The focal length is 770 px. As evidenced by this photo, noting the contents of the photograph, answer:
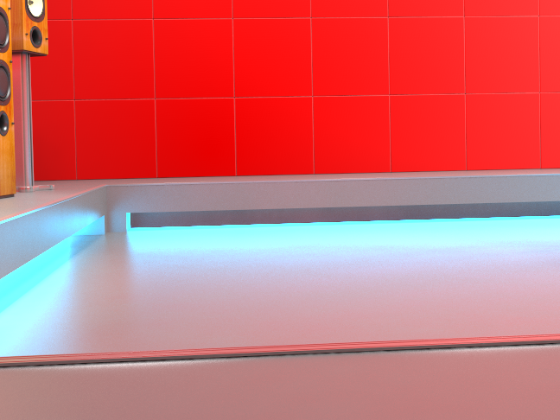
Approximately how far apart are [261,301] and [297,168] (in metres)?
2.79

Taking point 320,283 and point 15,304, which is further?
point 320,283

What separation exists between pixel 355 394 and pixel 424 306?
5.02 ft

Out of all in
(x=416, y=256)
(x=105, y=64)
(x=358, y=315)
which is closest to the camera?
(x=358, y=315)

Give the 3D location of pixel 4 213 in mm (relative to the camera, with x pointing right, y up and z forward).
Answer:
(-825, -9, 2294)

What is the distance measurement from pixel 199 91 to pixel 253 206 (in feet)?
3.56

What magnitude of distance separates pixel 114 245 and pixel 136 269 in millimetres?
726

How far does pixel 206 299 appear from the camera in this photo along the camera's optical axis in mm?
2202

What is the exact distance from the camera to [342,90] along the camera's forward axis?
4.89 meters

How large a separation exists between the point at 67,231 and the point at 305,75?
2.35 m

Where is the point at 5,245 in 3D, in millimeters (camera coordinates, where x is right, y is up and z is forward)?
(-738, -94, 2061)

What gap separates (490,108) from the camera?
196 inches

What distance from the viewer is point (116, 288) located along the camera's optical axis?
2.41 m

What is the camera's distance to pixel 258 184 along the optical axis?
4.09 m

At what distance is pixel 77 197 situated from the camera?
316 centimetres

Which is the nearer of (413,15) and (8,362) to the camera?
(8,362)

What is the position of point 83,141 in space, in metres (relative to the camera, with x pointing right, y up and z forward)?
(-1.23, 0.43, 4.77)

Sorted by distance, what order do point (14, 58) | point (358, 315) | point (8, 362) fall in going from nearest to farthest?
point (8, 362) → point (358, 315) → point (14, 58)

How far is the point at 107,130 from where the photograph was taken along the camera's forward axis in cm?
478

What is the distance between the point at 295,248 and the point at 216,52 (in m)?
1.99

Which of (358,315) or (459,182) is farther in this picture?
(459,182)

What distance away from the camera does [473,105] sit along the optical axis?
4.97 metres

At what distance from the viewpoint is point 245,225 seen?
14.0ft
